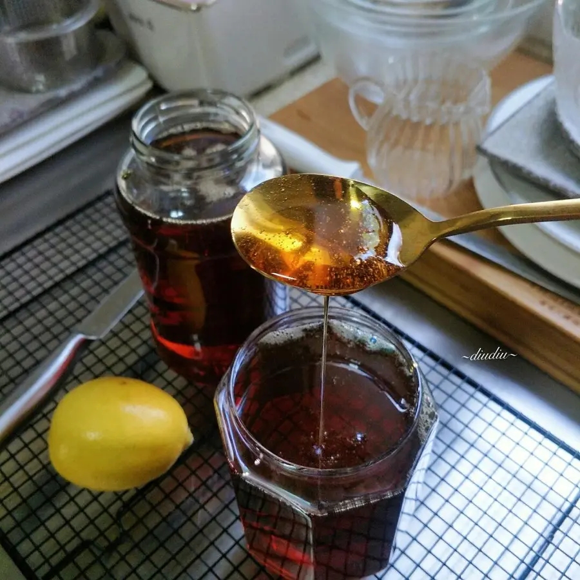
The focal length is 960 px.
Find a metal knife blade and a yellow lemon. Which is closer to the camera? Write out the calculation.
Metal knife blade: pixel (112, 308), depth ≈ 51.4 cm
Yellow lemon: pixel (116, 434), depth ≈ 42.9 cm
Depths: 42.9 < 51.4
Answer: yellow lemon
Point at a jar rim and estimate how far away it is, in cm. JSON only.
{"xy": [304, 318], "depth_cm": 44.9}
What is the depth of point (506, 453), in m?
0.47
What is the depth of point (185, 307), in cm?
48.2
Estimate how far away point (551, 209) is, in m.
0.38
